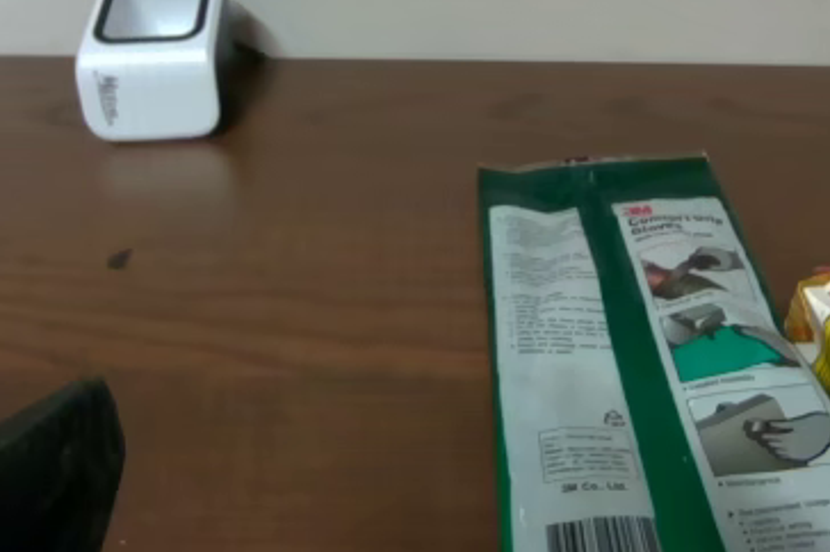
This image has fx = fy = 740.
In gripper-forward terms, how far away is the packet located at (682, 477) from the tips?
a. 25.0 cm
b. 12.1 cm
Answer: b. 12.1 cm
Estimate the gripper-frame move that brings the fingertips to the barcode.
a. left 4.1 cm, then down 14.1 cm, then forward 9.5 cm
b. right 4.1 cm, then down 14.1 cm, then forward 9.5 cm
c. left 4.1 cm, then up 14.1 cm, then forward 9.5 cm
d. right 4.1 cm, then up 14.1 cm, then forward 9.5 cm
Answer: b. right 4.1 cm, then down 14.1 cm, then forward 9.5 cm
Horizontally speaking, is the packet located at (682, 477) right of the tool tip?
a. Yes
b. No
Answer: a. Yes
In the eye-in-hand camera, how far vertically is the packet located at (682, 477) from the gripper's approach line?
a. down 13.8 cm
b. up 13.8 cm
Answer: a. down 13.8 cm
